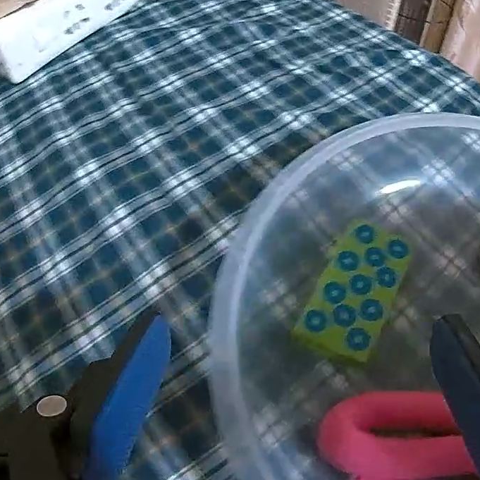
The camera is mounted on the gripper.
Sorting detections by x descending, would the green studded block seen at (x=357, y=291) come before or after an object sitting exactly at the image centre? Before.
If the goal is to get the white power strip farther from the photo's vertical midline, should I tap its left or right side? Right.
Which side edge of the image is the green studded block seen at (x=357, y=291) not nearer to than the white power strip, left or right? Left.
Imagine walking toward the camera from a point far beyond both objects along its line of sight. Which would you reach second, the green studded block seen at (x=357, y=291) or the white power strip? The green studded block.
Would a line sliding down from the top of the photo reach the white power strip before the green studded block seen at (x=357, y=291)? Yes.
Suppose you trimmed away the right half of the picture. Would most of the blue plaid cloth seen at (x=50, y=181) remain? Yes.
